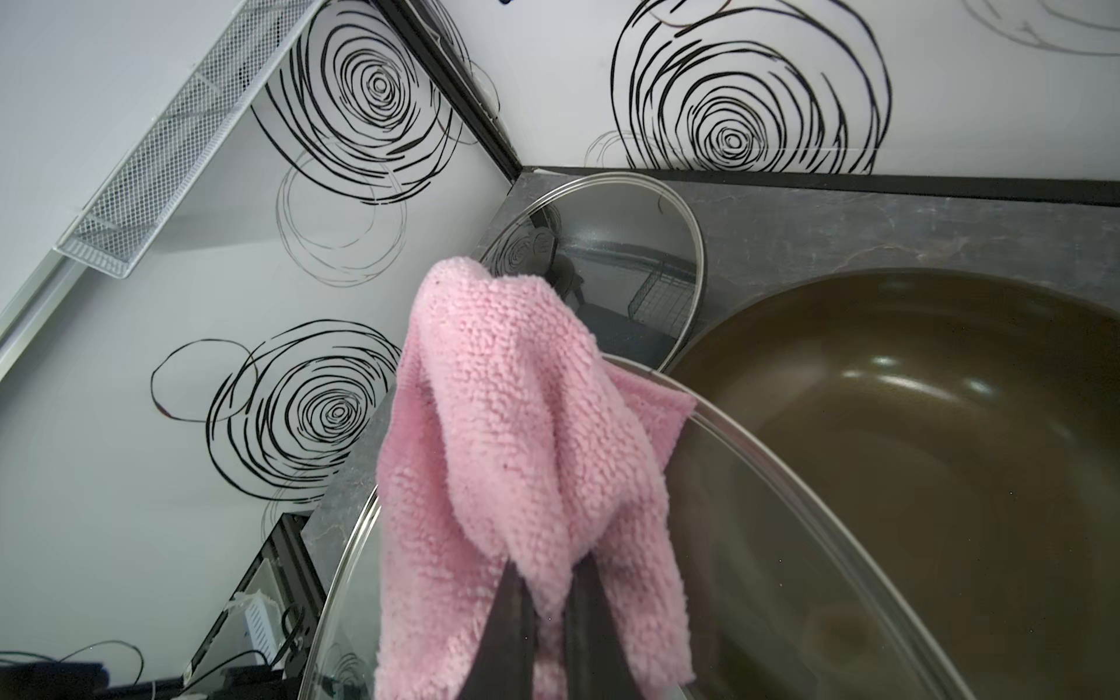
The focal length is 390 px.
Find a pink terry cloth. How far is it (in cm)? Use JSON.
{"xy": [531, 441], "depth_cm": 8.2}
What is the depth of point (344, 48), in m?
0.56
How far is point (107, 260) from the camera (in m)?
0.41
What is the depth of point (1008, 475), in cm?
25.0
